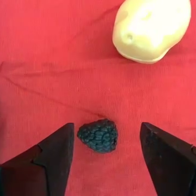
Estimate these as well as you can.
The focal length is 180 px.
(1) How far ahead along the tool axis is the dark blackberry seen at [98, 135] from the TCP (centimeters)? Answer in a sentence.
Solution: Moving straight along its axis, the tool tip reaches the level of the dark blackberry seen at [98, 135] after 0.5 cm.
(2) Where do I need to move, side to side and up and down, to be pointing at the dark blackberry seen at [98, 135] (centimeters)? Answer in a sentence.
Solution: To aim the arm at the dark blackberry seen at [98, 135], jog it 0.2 cm to the left and 0.7 cm down.
